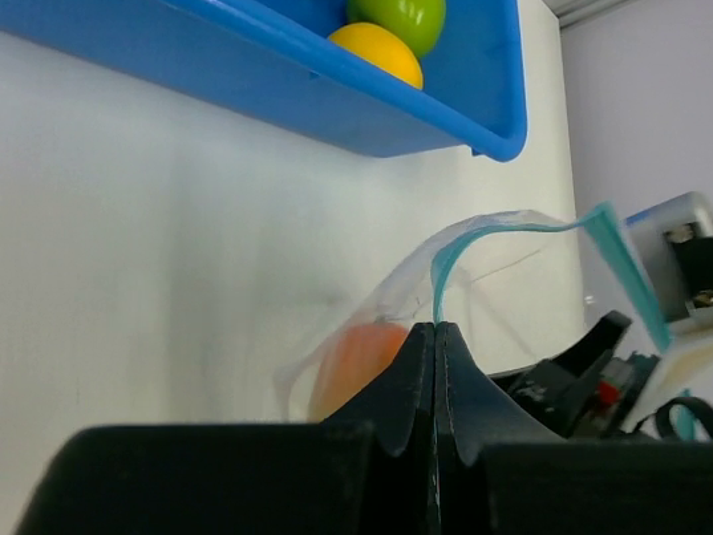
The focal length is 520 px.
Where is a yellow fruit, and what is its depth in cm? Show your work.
Location: (367, 40)
Opposite edges: (343, 26), (421, 70)
Apparent size = √((421 - 343)² + (70 - 26)²) = 90 px
True size ≈ 6.2 cm
Distance = focal length · true size / apparent size = 520 · 6.2 / 90 = 35.8 cm
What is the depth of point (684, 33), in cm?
76.2
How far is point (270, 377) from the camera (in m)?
0.34
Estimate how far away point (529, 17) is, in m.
0.76
